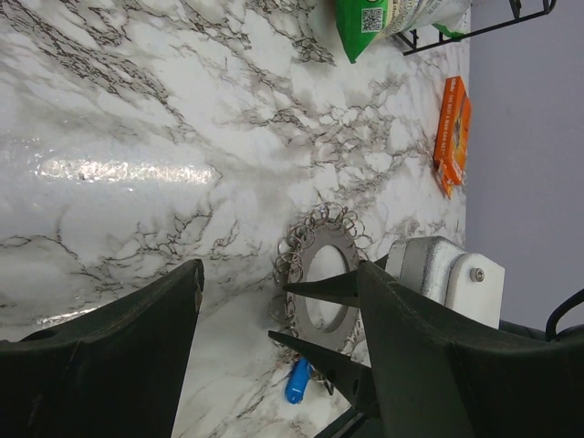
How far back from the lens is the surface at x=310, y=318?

Roughly 34.4 centimetres from the viewpoint.

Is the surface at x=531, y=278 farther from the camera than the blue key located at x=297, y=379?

Yes

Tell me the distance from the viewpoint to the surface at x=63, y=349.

Its depth is about 6.1 centimetres.

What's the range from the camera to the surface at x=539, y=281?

That's 75.1 centimetres.

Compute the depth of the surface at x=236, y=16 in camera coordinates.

25.9 centimetres, roughly.

